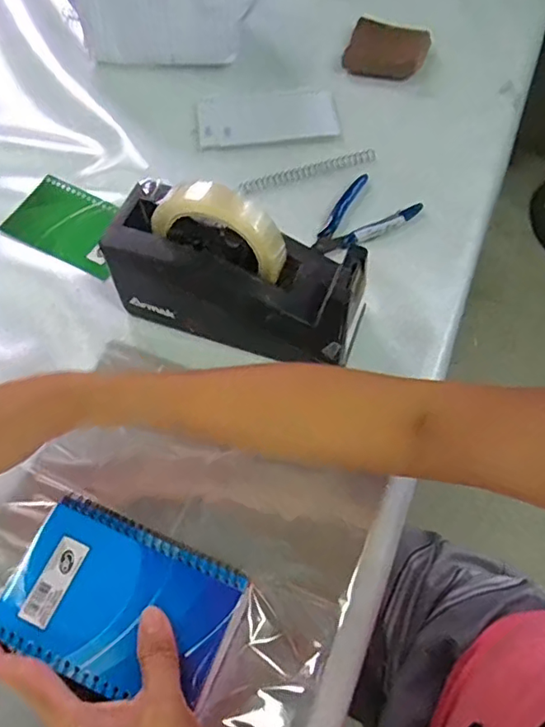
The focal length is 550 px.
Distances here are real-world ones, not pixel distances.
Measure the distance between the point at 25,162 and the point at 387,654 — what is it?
62.2 centimetres

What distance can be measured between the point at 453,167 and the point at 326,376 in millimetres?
357

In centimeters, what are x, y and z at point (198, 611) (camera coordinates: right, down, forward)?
(-4.4, 14.6, 32.1)

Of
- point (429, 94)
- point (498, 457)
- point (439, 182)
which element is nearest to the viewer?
point (498, 457)

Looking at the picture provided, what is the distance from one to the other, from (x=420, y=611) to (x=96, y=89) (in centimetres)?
67.2

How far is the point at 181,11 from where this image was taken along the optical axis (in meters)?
0.584

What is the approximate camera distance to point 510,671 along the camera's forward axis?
0.411 m

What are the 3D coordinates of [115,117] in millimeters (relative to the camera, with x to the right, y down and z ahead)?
(-175, -273, 623)

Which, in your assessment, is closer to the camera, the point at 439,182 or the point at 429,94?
the point at 439,182

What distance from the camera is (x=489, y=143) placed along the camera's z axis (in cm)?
59.6

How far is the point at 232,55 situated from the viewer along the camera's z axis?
25.62 inches

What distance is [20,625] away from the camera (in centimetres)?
31.6

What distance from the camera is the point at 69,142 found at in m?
0.585

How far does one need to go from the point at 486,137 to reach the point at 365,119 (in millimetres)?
130

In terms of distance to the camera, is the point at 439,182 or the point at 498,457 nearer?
the point at 498,457

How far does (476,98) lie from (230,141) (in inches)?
11.33

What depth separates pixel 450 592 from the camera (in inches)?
20.47

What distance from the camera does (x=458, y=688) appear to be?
0.460m

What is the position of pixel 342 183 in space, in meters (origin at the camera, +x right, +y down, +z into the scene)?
(0.072, -0.183, 0.569)

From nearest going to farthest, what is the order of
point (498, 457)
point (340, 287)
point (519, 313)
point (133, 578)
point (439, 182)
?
point (498, 457) < point (133, 578) < point (340, 287) < point (439, 182) < point (519, 313)

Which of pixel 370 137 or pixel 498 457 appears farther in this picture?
pixel 370 137

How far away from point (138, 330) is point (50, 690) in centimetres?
28.2

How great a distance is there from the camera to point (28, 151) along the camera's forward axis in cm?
58.4
